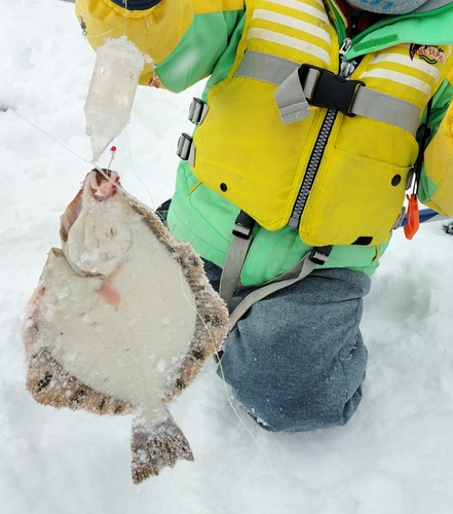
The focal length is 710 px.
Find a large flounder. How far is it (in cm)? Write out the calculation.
Pixel: (121, 319)
Endpoints: (93, 171), (143, 479)
Apparent size = √((143 - 93)² + (479 - 171)²) = 312 px
Actual size ≈ 31.5 cm
Depth = focal length × actual size / apparent size = 710 × 31.5 / 312 = 71.7 cm
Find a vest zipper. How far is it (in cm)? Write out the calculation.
Pixel: (321, 143)
Endpoints: (294, 225), (349, 38)
Apparent size = √((349 - 294)² + (225 - 38)²) = 195 px
Actual size ≈ 23.9 cm
Depth = focal length × actual size / apparent size = 710 × 23.9 / 195 = 87.0 cm
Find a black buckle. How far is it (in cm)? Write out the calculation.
Pixel: (331, 89)
Endpoints: (299, 72), (352, 102)
Apparent size = √((352 - 299)² + (102 - 72)²) = 61 px
Actual size ≈ 7.2 cm
Depth = focal length × actual size / apparent size = 710 × 7.2 / 61 = 83.8 cm
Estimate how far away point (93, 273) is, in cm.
67.7
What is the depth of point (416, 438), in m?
0.93
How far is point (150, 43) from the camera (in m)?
0.72
